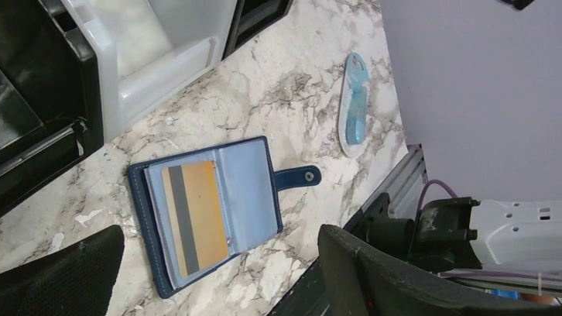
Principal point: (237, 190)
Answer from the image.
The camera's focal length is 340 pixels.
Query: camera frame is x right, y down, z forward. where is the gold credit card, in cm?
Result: [-3.8, -0.8, 26.8]
